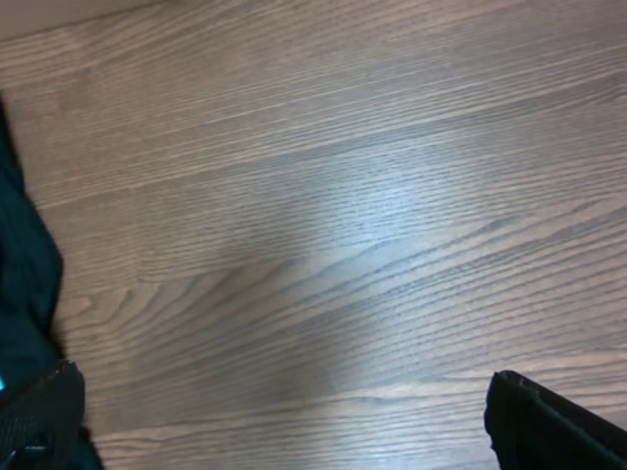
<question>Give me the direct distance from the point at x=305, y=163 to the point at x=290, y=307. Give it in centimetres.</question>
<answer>12.5 cm.</answer>
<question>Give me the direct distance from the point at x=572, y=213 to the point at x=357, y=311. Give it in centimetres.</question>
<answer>19.7 cm.</answer>
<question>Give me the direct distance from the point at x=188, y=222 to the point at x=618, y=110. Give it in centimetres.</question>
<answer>37.8 cm.</answer>
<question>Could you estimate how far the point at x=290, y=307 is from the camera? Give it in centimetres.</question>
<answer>36.5 cm.</answer>
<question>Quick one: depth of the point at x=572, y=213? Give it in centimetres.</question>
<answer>36.5 cm.</answer>
